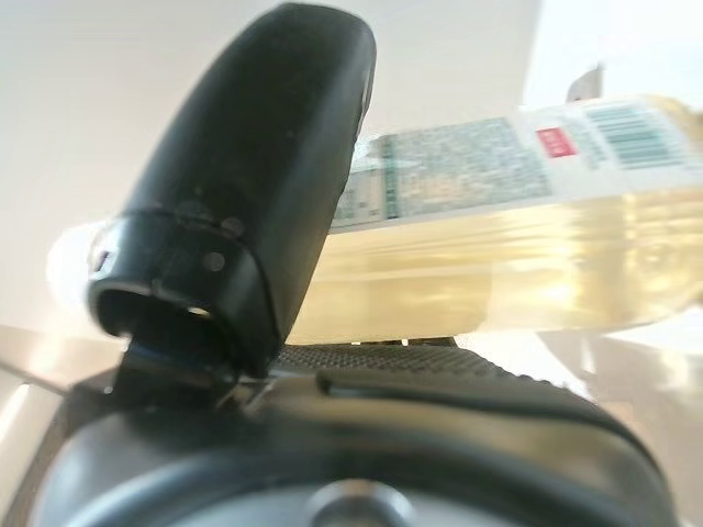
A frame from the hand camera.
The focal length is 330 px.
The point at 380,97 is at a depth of 0.203 m.
